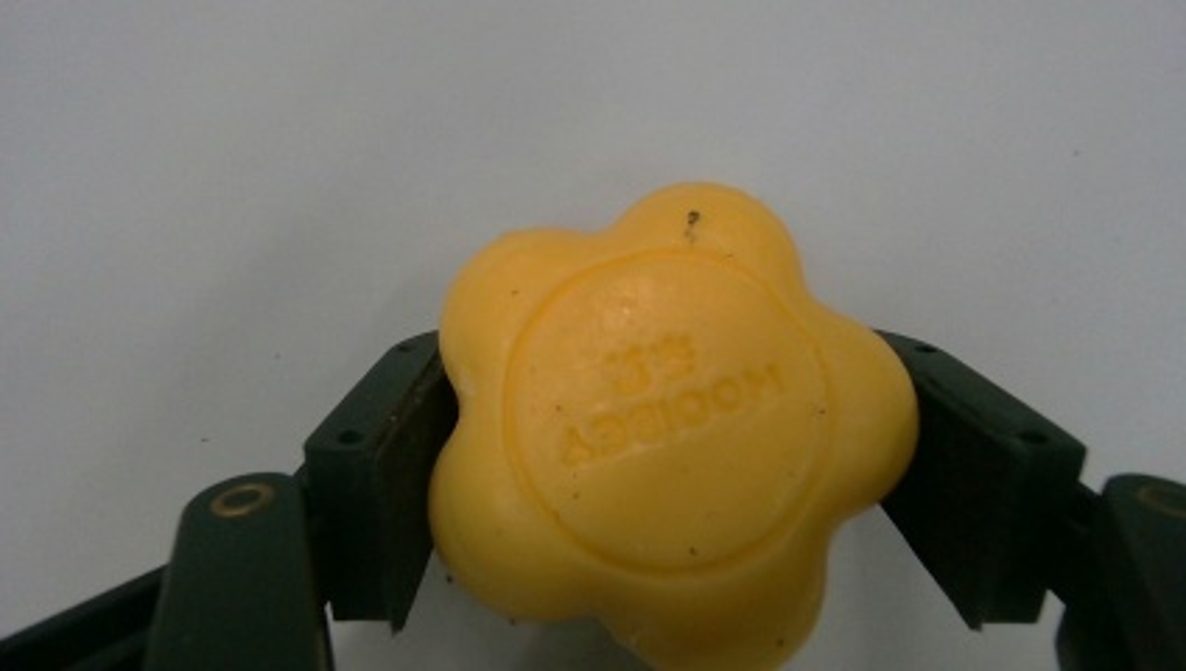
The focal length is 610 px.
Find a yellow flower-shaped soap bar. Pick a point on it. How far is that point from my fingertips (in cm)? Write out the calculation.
Where the fingertips would meet: at (645, 376), depth: about 11.4 cm
Yellow flower-shaped soap bar: at (689, 423), depth: about 6.6 cm
Ahead = object depth - fingertip depth = 6.6 - 11.4 = -4.8 cm
Right of the fingertips: about 0.1 cm
Down from the fingertips: about 0.2 cm
Total distance = sqrt(ahead^2 + right^2 + down^2) = sqrt((-4.8)^2 + 0.1^2 + 0.2^2) = 4.8 cm
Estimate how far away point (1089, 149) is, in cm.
11.8
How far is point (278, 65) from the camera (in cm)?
12.6
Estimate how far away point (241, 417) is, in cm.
10.7
